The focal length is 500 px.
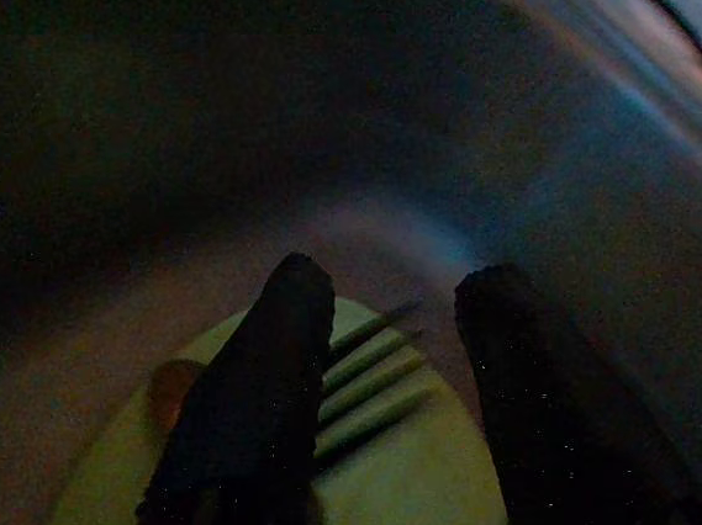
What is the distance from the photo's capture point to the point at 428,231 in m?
0.31

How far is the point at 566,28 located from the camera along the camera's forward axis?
24.1cm

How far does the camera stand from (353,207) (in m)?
0.30

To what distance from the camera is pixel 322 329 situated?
89 millimetres

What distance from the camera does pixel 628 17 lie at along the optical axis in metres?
0.29

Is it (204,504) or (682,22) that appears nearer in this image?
(204,504)

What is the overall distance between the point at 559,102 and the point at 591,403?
22.4cm

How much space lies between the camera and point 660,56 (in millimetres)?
284

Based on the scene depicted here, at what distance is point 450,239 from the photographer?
0.31 m

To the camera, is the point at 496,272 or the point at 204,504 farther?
the point at 496,272

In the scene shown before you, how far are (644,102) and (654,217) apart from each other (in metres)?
0.06

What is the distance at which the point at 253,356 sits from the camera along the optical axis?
0.07 meters

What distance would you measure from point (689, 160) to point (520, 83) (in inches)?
3.57

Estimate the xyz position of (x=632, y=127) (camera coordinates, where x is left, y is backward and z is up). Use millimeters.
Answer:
(-141, -237, 68)

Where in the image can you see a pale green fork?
[374,380]

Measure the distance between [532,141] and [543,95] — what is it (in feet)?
0.08

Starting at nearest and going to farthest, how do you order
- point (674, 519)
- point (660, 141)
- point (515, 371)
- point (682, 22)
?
1. point (674, 519)
2. point (515, 371)
3. point (660, 141)
4. point (682, 22)

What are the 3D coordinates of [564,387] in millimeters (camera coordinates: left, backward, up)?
(-29, -65, -17)
